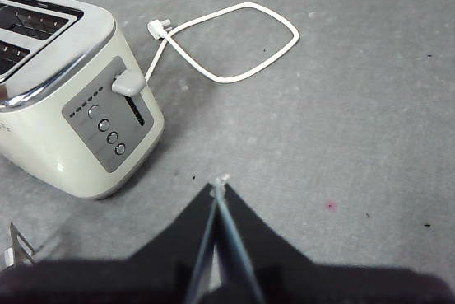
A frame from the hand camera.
Operator: fingertips to the button at pixel column 127, row 83 under 490 mm? (Y/N)
Robot: Y
